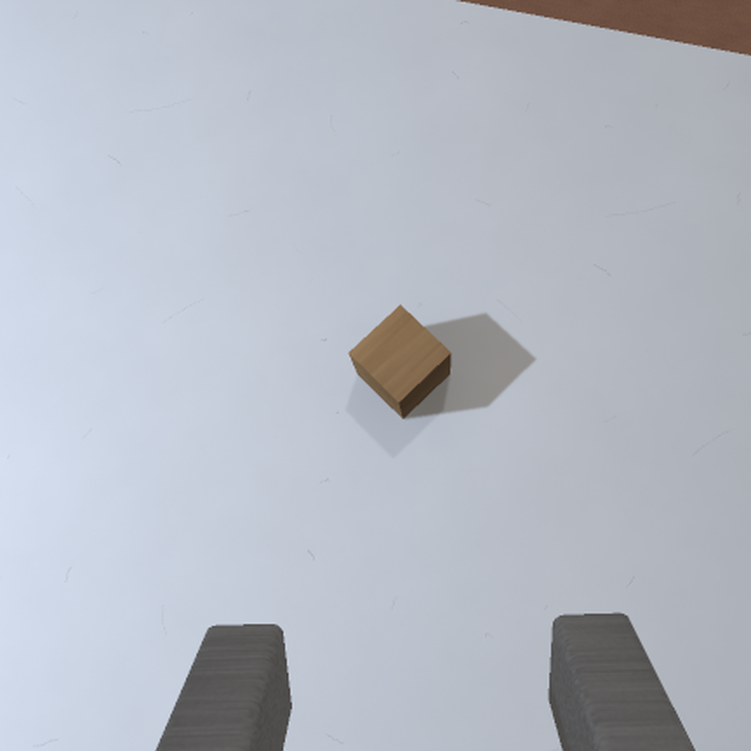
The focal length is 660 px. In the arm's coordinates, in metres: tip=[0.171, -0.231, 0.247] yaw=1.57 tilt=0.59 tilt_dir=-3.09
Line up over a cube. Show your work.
Cube: pixel (402, 360)
Spot straight below the gripper: (433, 605)
Error right in the image: about -0.010 m
Error up in the image: about 0.121 m
Image right, in the arm's axes = (cos(yaw), sin(yaw)) = (cos(1.57), sin(1.57)) = (0.001, 1.000)
Image up, in the arm's axes = (-sin(yaw), cos(yaw)) = (-1.000, 0.001)
Move = error right * image right + error up * image up = -0.010 * (0.001, 1.000) + 0.121 * (-1.000, 0.001) = (-0.121, -0.010) m
Goal = tip + move = (0.171, -0.231) + (-0.121, -0.010) = (0.050, -0.241) m
Distance to move = sqrt((-0.121)^2 + (-0.010)^2) = 0.121 m
Lined up already (within 0.02 m)? 0.121 >= 0.02, so no
